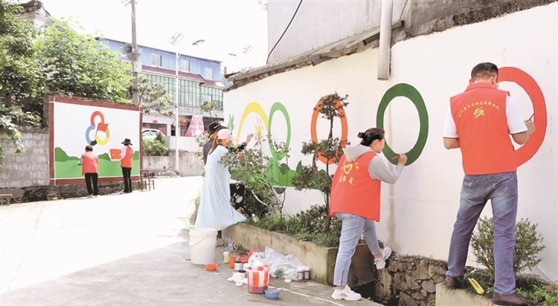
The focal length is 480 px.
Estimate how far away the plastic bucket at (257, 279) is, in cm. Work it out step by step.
Edges: (258, 265), (258, 294)
Actual span ≈ 31.0 cm
Apparent span = 294 − 265 = 29 px
Depth = focal length × actual span ÷ apparent span = 480 × 31.0 ÷ 29 = 513.1 cm
